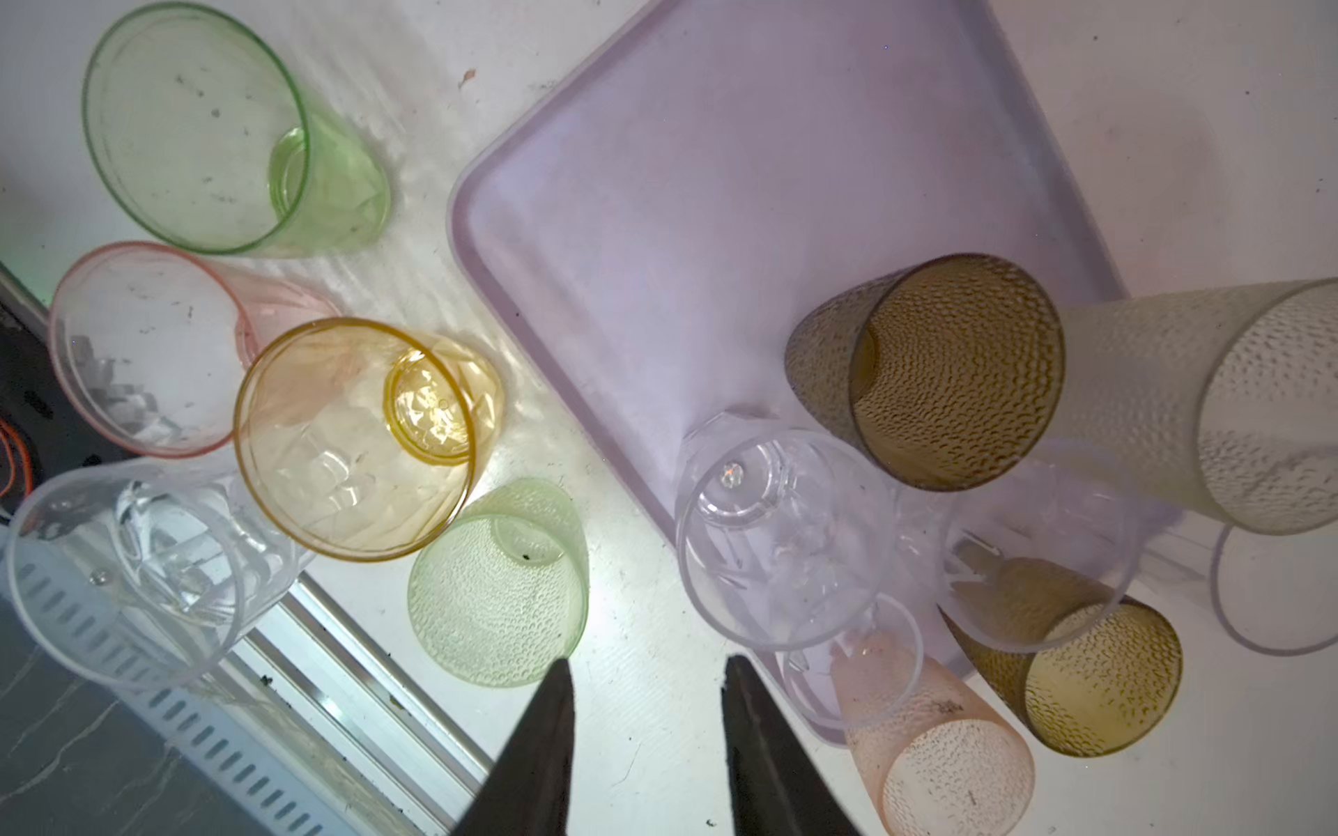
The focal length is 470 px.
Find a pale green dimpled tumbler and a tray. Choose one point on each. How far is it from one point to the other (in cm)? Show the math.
Pale green dimpled tumbler: at (197, 79), depth: about 17.8 cm
Tray: at (773, 149), depth: about 23.6 cm
Gap across the image: about 23.5 cm
Depth gap = 23.6 - 17.8 = 5.8 cm
Straight-line distance = sqrt(gap across the image^2 + depth gap^2) = sqrt(23.5^2 + 5.8^2) = 24.2 cm
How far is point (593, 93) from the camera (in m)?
0.228
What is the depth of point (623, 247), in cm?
24.1
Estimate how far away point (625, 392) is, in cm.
25.4
